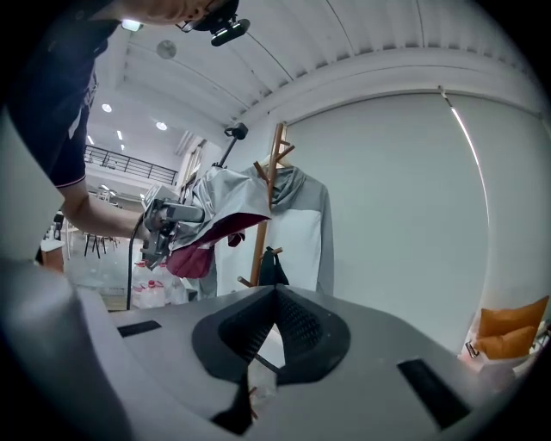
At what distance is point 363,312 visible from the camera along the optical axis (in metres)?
0.057

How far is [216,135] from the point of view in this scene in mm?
1975

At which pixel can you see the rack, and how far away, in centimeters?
(274, 173), 49.3 centimeters

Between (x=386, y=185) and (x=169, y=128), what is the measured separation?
718.8 centimetres

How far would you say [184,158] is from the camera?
5.700m

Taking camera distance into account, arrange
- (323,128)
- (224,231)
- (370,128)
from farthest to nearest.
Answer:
(323,128) > (370,128) > (224,231)

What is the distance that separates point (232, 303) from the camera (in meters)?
0.073

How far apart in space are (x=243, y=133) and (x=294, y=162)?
1.077 meters

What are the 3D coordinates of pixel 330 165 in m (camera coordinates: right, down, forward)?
(0.459, -0.463, 1.015)

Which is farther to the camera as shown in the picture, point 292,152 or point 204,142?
point 204,142

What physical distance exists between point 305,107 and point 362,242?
1.527m

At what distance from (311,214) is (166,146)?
27.096 feet

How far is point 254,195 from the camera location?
0.178 m

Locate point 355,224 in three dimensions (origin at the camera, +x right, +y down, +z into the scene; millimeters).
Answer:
(543, 29, 805)

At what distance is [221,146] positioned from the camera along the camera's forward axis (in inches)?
84.30

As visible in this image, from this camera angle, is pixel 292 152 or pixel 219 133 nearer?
pixel 292 152

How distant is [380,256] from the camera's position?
2.199 feet

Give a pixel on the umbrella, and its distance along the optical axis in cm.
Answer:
[219,202], 20.5 cm

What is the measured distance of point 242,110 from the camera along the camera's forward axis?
5.418 ft
